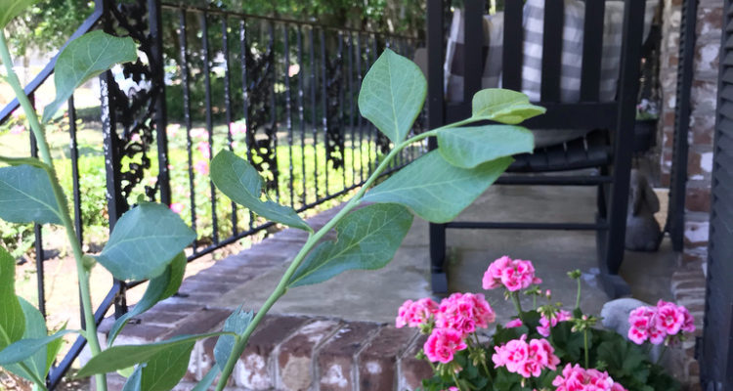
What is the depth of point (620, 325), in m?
1.54
